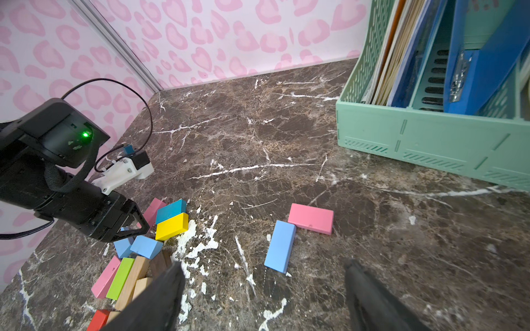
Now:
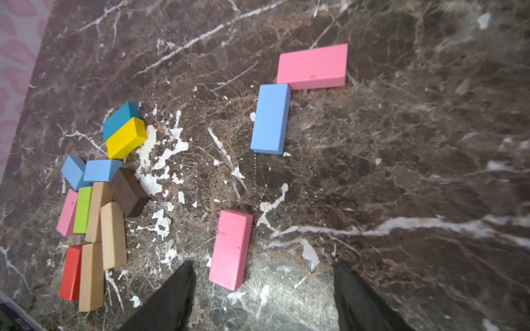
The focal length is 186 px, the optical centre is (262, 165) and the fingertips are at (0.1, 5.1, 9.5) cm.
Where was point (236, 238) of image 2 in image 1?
out of view
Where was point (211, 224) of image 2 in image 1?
[223, 319]
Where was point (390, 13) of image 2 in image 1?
[360, 196]
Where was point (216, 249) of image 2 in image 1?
out of view
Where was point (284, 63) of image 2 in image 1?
[294, 209]
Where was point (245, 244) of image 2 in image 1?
out of view
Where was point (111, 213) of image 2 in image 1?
[145, 288]
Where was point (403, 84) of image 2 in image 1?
[367, 246]
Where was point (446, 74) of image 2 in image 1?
[392, 247]
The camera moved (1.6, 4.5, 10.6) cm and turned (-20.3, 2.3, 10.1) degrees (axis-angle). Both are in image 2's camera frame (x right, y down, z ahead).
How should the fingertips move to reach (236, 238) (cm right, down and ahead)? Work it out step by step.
Match in image 1: out of view, so can't triangulate
Depth by eye ≈ 16.8 cm
Right of the camera ≈ -2.4 cm
Down from the camera ≈ 6.1 cm
From the fingertips = (right, down, depth) − fingertips = (-2.4, 6.1, 16.8) − (0.1, 5.1, 9.5) = (-2.5, 1.0, 7.3) cm
If I closed now, would that point be between the fingertips? no
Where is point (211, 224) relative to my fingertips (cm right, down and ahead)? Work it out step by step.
Match in image 1: (223, 319)
Lens distortion: small, but non-square pixels can throw off triangulation
Depth by eye ≈ 19.7 cm
Right of the camera ≈ -5.4 cm
Down from the camera ≈ 5.8 cm
From the fingertips = (right, down, depth) − fingertips = (-5.4, 5.8, 19.7) − (0.1, 5.1, 9.5) = (-5.5, 0.7, 10.2) cm
If I closed now, would that point be between the fingertips? no
